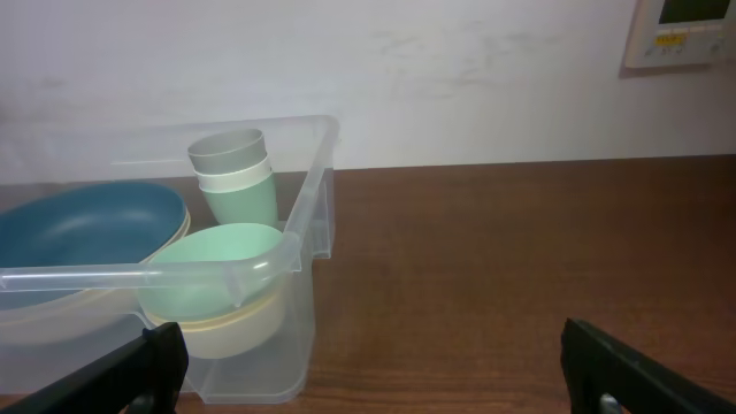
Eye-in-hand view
The gripper's remaining advance to be level with the blue bowl at (106, 223) is 31 cm.
The side-to-side move that centers the gripper on the blue bowl at (106, 223) is 30 cm to the left.
